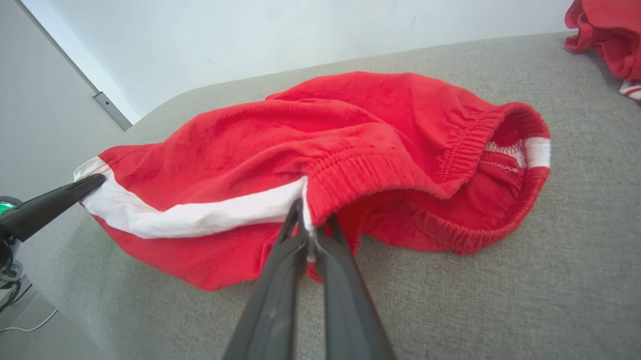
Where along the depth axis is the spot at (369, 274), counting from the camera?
approximately 5.9 inches
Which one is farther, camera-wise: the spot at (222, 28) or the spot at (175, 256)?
the spot at (222, 28)
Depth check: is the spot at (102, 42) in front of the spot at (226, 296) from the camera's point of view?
no
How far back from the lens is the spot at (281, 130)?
approximately 7.4 inches
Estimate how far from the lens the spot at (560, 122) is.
approximately 6.8 inches
